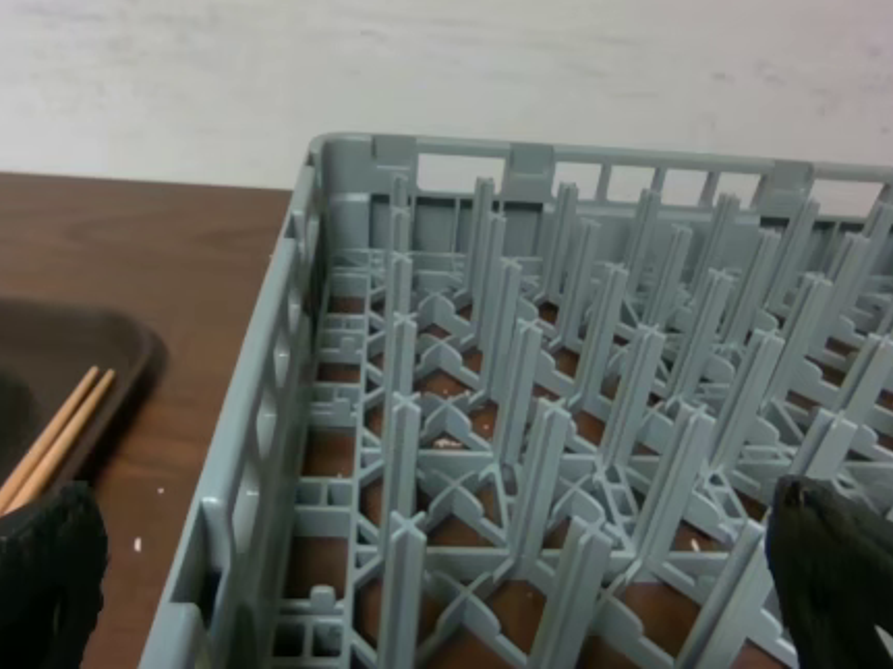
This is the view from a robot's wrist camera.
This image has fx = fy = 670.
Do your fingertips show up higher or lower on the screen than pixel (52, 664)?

Higher

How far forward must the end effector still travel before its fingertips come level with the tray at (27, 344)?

26.5 centimetres

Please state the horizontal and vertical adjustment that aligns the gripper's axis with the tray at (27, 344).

Left: 22.9 centimetres, down: 11.6 centimetres

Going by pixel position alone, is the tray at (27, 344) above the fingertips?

Yes

